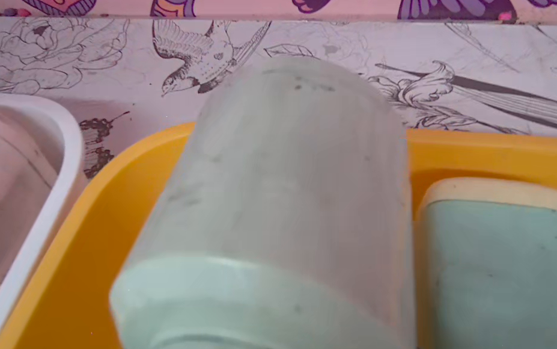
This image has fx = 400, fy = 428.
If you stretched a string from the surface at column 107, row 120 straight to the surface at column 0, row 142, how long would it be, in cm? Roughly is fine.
About 13 centimetres apart.

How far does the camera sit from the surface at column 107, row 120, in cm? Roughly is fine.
I'd estimate 30 centimetres.

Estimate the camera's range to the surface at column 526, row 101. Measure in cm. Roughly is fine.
The surface at column 526, row 101 sits about 28 centimetres away.

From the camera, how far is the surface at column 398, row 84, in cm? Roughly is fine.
Roughly 30 centimetres.

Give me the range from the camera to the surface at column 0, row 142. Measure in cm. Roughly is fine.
17 centimetres from the camera.

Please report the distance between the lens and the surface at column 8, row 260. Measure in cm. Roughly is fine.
Roughly 18 centimetres from the viewpoint.

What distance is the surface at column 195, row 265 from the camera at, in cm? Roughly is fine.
About 6 centimetres.

